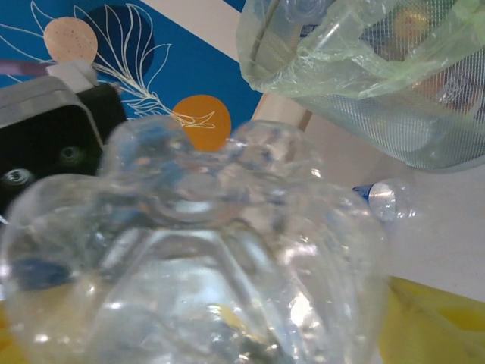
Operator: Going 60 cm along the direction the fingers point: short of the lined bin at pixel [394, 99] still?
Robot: no
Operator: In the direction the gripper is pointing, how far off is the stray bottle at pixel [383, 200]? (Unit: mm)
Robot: Something like 292 mm.
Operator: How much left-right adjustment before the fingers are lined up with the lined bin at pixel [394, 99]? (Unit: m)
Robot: My estimate is 0.153 m right.
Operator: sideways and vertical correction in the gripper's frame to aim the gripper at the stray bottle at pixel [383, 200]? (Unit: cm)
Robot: Shift 19.5 cm right and 13.8 cm down.
